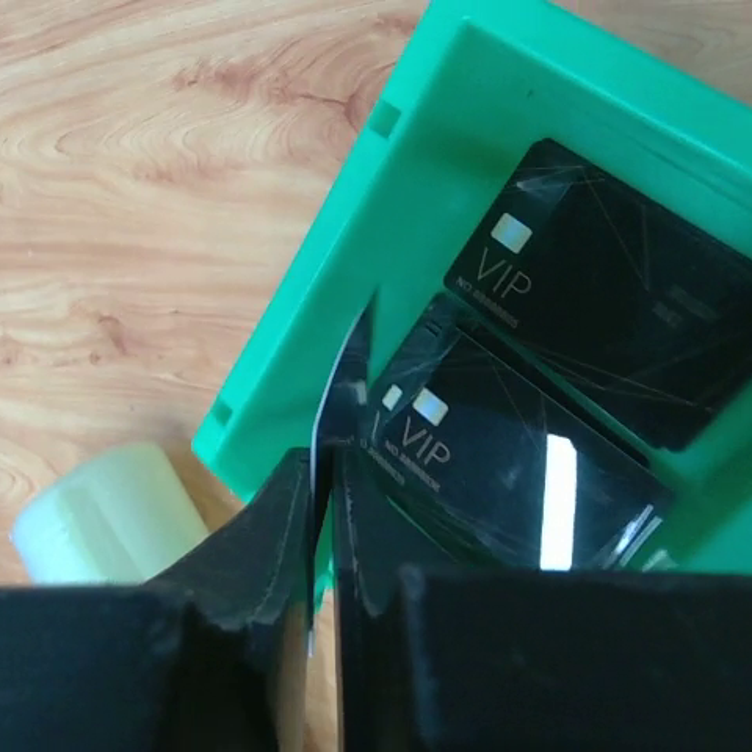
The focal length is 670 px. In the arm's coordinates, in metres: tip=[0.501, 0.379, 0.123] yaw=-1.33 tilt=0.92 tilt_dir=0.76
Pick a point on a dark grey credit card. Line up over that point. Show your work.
Dark grey credit card: pixel (644, 309)
Where the gripper would land: (459, 398)
Gap right in the image ≈ 0.056 m
Gap up in the image ≈ 0.030 m
Image right, in the arm's axes = (cos(yaw), sin(yaw)) = (cos(-1.33), sin(-1.33)) = (0.238, -0.971)
Image up, in the arm's axes = (-sin(yaw), cos(yaw)) = (0.971, 0.238)
Move = gap right × image right + gap up × image up = 0.056 × (0.238, -0.971) + 0.030 × (0.971, 0.238) = (0.042, -0.047) m
Target = tip + move = (0.501, 0.379) + (0.042, -0.047) = (0.543, 0.332) m
Distance to move = √(0.042² + (-0.047)²) = 0.063 m
Lined up before the move (within 0.02 m)? 0.063 ≥ 0.02, so no
